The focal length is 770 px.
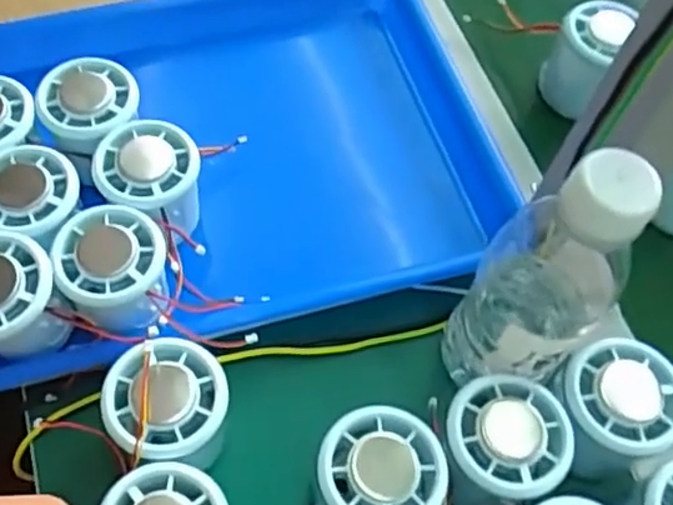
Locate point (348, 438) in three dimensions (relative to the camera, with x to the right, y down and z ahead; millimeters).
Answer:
(6, 84, 350)

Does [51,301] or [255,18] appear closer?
[51,301]

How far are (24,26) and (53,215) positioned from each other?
0.580 feet

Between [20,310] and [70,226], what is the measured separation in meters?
0.050

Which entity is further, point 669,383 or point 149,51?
point 149,51

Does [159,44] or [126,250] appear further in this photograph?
[159,44]

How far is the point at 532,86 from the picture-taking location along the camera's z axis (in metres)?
0.553

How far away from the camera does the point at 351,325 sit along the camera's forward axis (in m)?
0.438

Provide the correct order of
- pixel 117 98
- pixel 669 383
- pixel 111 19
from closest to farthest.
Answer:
1. pixel 669 383
2. pixel 117 98
3. pixel 111 19

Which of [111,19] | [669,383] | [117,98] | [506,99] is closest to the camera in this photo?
[669,383]

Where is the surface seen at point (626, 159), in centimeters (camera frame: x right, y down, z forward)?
(10.7, -3.4, 29.0)

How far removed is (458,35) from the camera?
0.563m

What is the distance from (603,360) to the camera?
0.382 m

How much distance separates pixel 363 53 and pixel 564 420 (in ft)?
1.039

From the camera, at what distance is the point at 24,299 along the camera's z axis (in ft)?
1.199

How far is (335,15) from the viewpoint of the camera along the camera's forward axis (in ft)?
1.798

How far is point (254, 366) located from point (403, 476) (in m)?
0.114

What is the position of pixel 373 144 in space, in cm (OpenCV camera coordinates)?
(2.9, -8.5, 60.3)

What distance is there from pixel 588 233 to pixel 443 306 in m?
0.149

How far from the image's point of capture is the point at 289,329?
43.2cm

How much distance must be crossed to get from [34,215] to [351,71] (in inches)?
10.81

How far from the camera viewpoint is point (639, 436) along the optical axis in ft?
1.202

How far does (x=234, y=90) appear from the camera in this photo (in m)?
0.566
